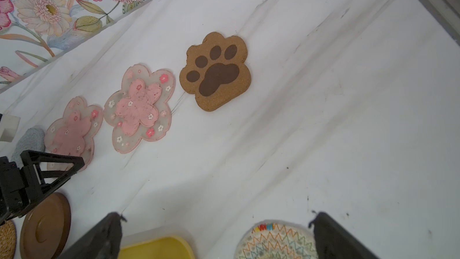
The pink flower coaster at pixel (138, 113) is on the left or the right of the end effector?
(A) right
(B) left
(B) left
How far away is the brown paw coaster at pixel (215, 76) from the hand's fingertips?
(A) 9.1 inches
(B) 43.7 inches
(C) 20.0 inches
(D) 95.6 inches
(A) 9.1 inches
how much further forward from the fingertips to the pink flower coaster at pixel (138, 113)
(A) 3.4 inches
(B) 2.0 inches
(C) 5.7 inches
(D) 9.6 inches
(D) 9.6 inches
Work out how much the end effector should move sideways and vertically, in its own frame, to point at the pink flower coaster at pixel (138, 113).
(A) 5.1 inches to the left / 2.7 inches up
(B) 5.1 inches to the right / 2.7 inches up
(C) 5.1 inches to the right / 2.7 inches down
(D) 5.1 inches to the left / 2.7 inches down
(D) 5.1 inches to the left / 2.7 inches down
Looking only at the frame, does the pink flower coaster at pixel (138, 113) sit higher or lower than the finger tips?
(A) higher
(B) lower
(A) higher
